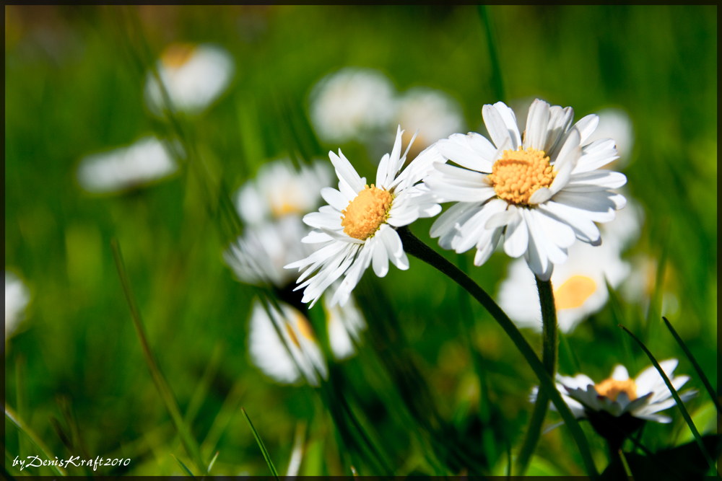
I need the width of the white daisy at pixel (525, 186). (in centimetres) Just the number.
2.2
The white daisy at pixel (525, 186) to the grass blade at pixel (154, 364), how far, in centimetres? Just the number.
6.6
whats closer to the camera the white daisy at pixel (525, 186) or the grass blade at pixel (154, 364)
white daisy
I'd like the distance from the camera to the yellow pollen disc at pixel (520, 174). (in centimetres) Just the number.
7.7
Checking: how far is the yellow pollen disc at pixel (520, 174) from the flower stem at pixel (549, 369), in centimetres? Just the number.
2.8
